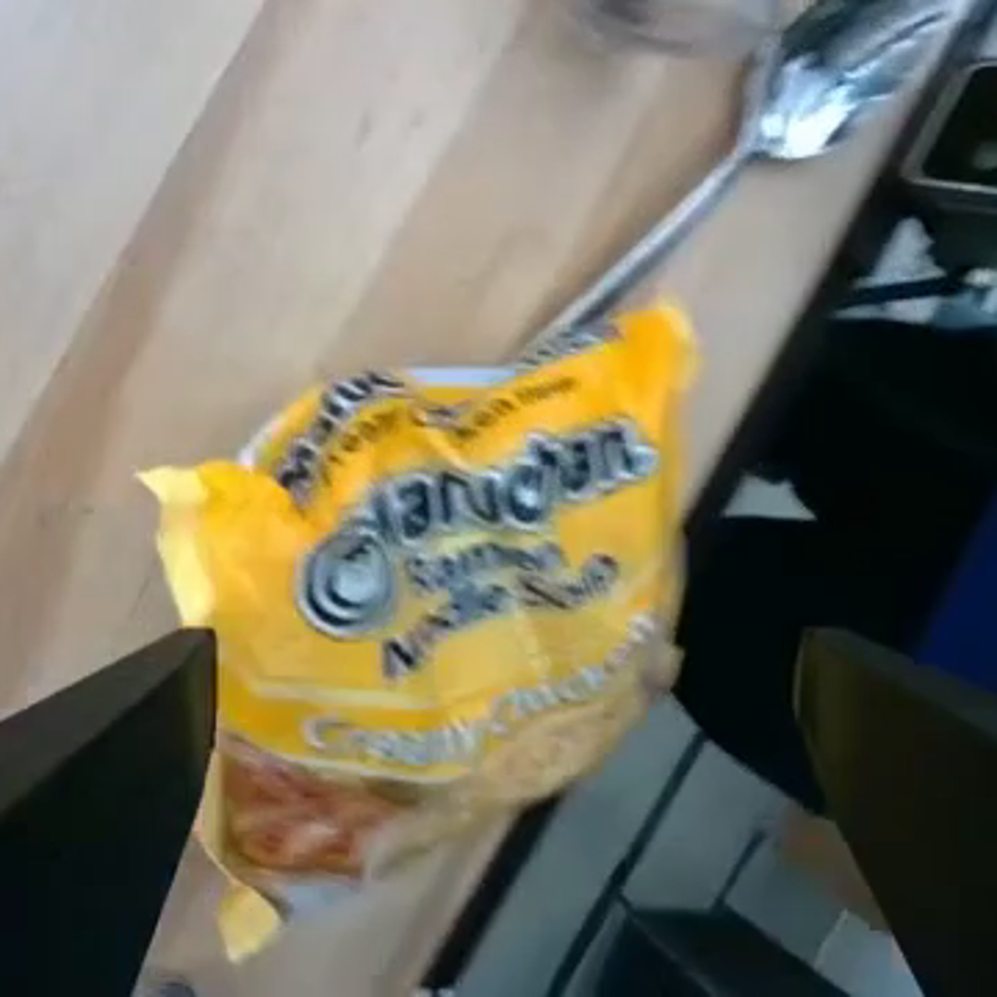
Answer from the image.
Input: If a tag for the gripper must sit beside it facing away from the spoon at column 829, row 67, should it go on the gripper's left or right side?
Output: left
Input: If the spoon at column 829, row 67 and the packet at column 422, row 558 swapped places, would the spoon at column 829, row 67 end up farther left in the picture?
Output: yes
